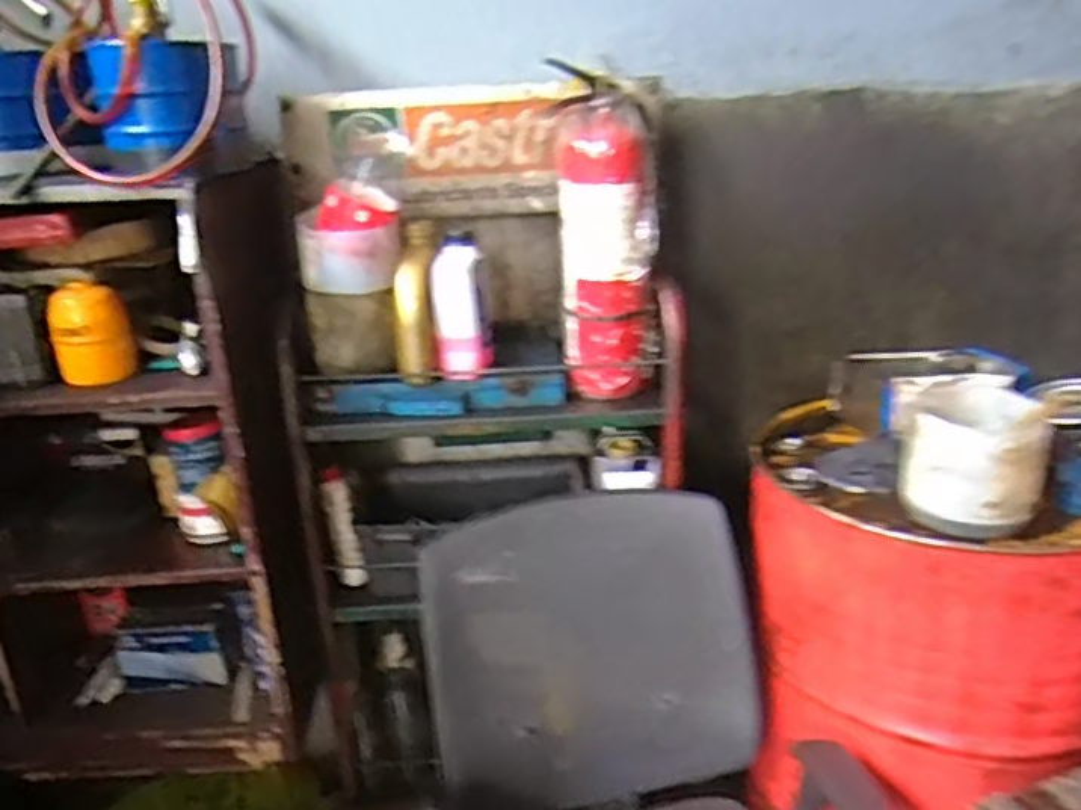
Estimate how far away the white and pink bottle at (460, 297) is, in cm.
133.8
